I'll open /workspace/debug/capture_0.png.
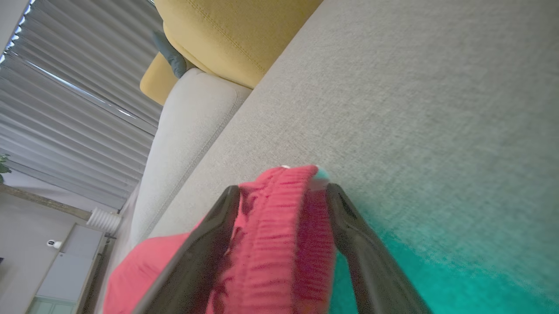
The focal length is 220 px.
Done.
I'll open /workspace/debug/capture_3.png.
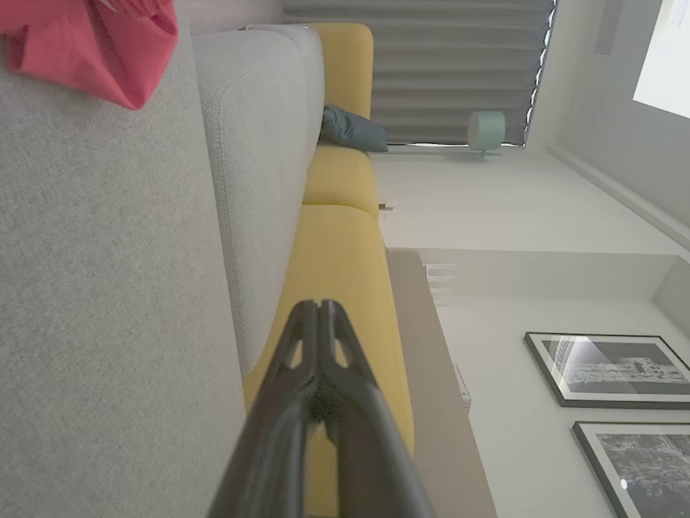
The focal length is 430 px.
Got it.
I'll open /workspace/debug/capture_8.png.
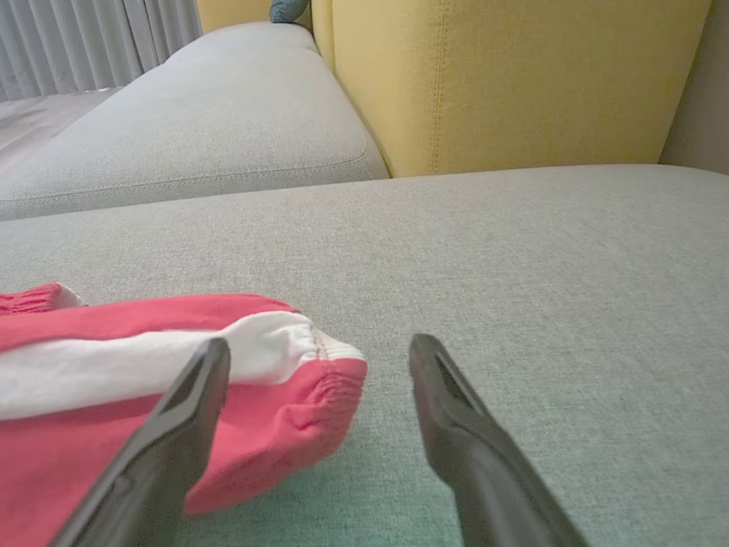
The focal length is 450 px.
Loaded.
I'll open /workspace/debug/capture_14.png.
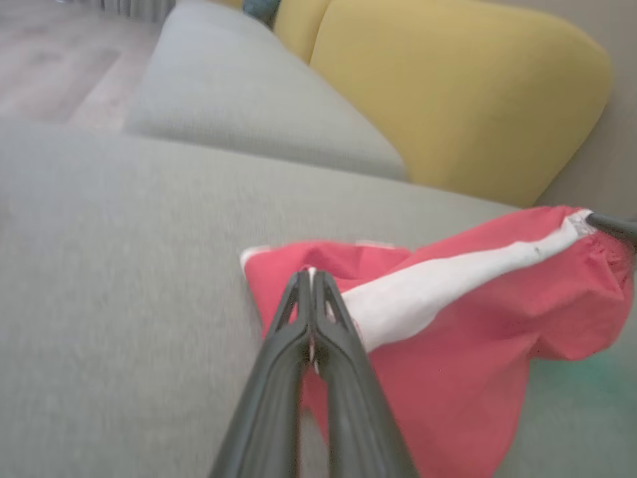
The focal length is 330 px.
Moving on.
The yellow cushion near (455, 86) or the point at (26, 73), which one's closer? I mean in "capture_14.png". The yellow cushion near (455, 86)
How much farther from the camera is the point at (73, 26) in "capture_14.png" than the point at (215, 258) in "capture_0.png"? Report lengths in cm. 199.3 cm
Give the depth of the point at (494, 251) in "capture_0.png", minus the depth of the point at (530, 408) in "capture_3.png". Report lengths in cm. -167.0 cm
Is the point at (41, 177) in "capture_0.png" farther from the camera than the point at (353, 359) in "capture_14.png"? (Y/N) Y
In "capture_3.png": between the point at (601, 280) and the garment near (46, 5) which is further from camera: The point at (601, 280)
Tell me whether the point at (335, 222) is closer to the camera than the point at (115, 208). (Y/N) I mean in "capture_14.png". N
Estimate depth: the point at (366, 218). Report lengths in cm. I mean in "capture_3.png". Roughly 173.3 cm
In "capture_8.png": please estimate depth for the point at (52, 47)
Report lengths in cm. Roughly 318.6 cm
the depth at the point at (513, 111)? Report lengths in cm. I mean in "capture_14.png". Roughly 61.6 cm
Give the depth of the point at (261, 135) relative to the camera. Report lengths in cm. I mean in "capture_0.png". Roughly 20.3 cm
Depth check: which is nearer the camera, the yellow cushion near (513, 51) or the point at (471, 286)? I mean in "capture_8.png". The point at (471, 286)
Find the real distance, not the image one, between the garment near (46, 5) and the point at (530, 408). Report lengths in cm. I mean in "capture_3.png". Roughly 193.9 cm
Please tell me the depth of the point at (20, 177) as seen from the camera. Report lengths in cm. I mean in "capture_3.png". Roughly 15.3 cm
